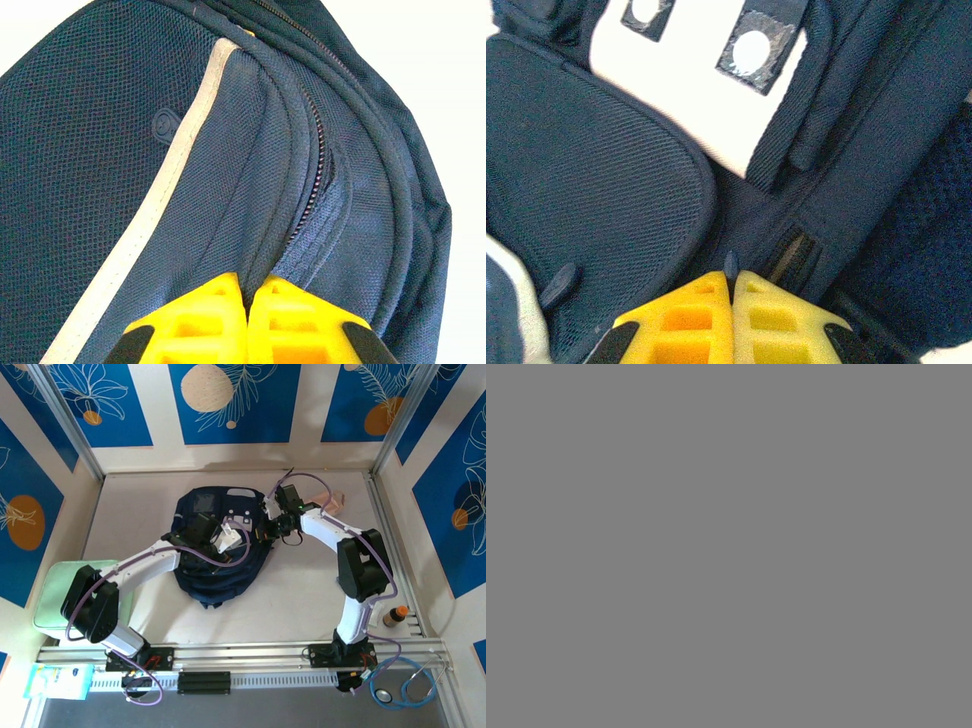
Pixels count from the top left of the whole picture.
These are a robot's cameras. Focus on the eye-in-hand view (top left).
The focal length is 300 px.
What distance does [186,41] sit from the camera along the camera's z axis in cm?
12.6

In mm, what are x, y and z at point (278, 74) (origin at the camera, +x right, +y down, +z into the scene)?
(13, -38, 107)

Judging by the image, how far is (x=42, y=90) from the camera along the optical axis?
13.1cm

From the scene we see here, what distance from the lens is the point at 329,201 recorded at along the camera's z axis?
4.11 inches

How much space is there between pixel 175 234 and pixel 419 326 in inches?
4.38

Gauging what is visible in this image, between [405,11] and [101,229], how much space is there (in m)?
0.253

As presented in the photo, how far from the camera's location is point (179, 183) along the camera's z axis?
0.115 meters

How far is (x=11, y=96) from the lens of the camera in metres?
0.131

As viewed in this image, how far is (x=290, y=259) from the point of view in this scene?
9.5 cm

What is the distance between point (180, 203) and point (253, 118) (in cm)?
4.2

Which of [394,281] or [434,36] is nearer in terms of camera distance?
[394,281]

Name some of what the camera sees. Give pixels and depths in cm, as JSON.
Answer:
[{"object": "partly open zipper", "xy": [318, 174], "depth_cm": 10.1}]

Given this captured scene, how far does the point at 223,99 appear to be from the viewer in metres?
0.117

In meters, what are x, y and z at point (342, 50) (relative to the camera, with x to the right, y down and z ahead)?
(0.050, -0.066, 0.149)

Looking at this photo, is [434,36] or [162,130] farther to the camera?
[434,36]

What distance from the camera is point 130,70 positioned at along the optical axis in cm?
13.2

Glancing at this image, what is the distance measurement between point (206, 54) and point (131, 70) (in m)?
0.037
